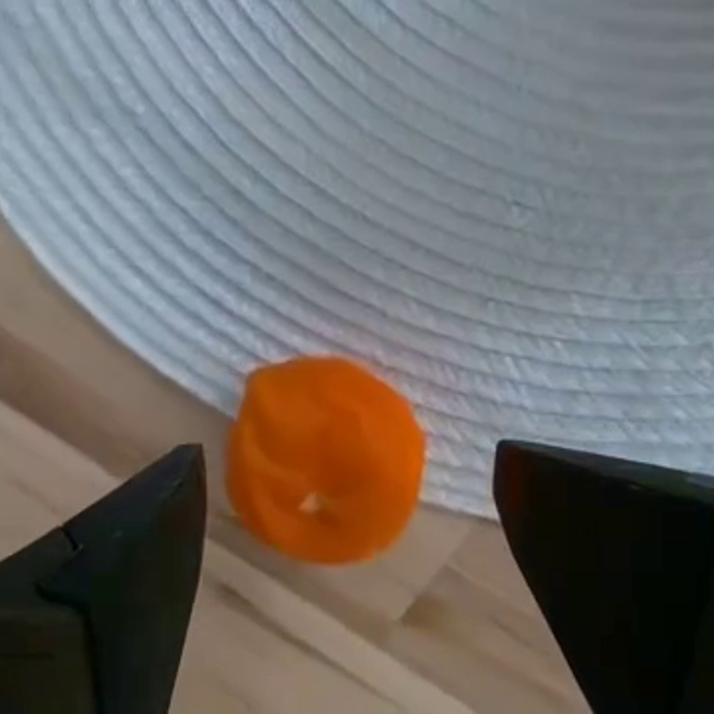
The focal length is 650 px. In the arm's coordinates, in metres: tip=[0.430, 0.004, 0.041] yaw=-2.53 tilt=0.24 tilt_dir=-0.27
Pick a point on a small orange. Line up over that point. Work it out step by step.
Small orange: pixel (324, 461)
Spot straight below the gripper: (360, 441)
Error right in the picture ≈ -0.007 m
Error up in the picture ≈ -0.003 m
Picture right, in the arm's axes = (cos(yaw), sin(yaw)) = (cos(-2.53), sin(-2.53)) = (-0.819, -0.574)
Picture up, in the arm's axes = (-sin(yaw), cos(yaw)) = (0.574, -0.819)
Move = error right * picture right + error up * picture up = -0.007 * (-0.819, -0.574) + (-0.003) * (0.574, -0.819) = (0.004, 0.006) m
Target = tip + move = (0.430, 0.004) + (0.004, 0.006) = (0.434, 0.010) m
Distance to move = sqrt(0.004^2 + 0.006^2) = 0.007 m
Lined up before the move (within 0.02 m)? 0.007 < 0.02, so yes
